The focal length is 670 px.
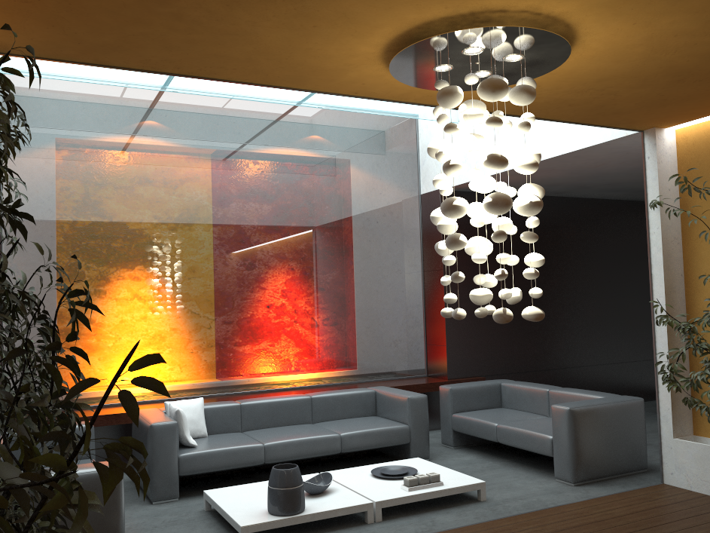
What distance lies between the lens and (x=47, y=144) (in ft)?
22.6

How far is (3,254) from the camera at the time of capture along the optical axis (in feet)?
5.64

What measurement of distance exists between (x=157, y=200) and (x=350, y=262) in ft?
8.07

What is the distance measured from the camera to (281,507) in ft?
15.1

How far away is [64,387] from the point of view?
2.03 m

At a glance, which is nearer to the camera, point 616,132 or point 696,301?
point 696,301

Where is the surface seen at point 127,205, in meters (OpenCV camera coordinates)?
(-2.47, -0.66, 7.22)

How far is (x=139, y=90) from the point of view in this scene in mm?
7358

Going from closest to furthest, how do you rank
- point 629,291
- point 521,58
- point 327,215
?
1. point 521,58
2. point 327,215
3. point 629,291

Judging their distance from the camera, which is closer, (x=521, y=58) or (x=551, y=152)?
(x=521, y=58)

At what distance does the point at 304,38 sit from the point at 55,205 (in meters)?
4.45

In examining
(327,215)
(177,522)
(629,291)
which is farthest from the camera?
(629,291)

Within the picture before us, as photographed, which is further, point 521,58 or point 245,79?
point 245,79

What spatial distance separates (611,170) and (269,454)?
4.86 metres

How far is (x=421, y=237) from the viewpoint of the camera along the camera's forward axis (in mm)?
8893

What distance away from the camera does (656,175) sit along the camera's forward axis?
5668 millimetres

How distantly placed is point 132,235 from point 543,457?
488 centimetres

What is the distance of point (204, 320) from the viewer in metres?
7.52

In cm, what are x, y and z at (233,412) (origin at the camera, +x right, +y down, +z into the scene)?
(-119, 142, 650)

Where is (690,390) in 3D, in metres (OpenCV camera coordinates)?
(2.83, 1.05, 5.67)

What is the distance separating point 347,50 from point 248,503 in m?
3.27

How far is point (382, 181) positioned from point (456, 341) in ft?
7.46

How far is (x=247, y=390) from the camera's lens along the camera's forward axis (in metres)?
7.70
